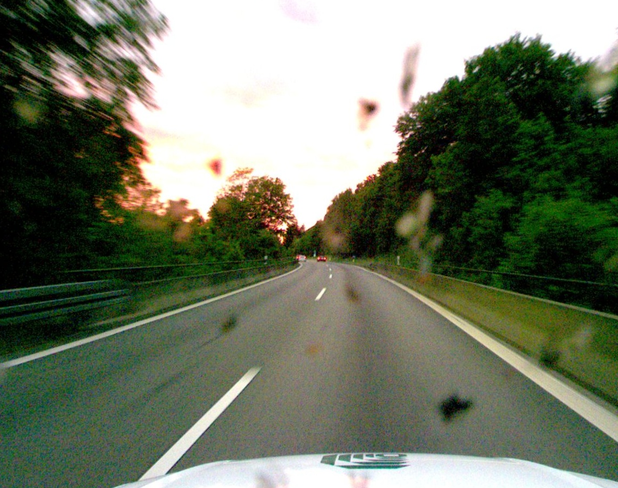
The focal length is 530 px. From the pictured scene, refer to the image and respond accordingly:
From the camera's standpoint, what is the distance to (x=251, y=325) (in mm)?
11773

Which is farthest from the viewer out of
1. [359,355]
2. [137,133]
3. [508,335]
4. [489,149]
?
[489,149]

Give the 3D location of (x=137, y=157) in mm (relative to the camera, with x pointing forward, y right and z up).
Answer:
(19034, -5858, 2951)

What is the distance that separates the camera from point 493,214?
116 feet

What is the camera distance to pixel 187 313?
48.7ft

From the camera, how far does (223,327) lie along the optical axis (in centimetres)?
1168

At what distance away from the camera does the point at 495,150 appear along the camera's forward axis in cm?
4411

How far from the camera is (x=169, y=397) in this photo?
5973 millimetres

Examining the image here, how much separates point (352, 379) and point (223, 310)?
9213 millimetres

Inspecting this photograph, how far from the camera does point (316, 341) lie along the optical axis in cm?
955

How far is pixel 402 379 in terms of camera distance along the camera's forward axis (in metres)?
6.36

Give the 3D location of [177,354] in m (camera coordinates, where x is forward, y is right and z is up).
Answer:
(8.59, -2.05, -1.75)

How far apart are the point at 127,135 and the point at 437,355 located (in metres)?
13.0

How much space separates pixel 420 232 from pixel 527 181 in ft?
89.7

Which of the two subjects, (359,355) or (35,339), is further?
(35,339)

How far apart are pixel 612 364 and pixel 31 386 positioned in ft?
22.4

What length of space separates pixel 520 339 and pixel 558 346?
1368 mm

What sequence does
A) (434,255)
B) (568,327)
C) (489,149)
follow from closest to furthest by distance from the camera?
1. (568,327)
2. (489,149)
3. (434,255)

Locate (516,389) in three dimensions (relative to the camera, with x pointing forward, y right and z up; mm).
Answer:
(5795, 2384, -1635)

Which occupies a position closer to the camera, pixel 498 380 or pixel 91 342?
pixel 498 380

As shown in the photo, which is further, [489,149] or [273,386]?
[489,149]

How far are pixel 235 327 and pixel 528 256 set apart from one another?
15.4 metres

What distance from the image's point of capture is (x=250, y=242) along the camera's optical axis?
7867cm
